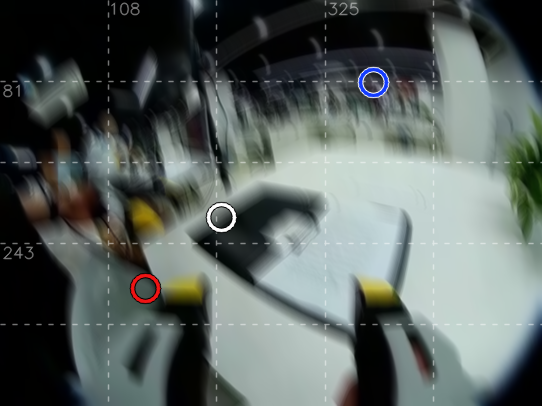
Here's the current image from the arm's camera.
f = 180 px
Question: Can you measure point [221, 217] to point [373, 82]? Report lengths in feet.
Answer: 23.7

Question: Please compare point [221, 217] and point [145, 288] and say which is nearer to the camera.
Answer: point [145, 288]

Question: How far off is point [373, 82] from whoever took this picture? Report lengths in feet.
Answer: 15.4

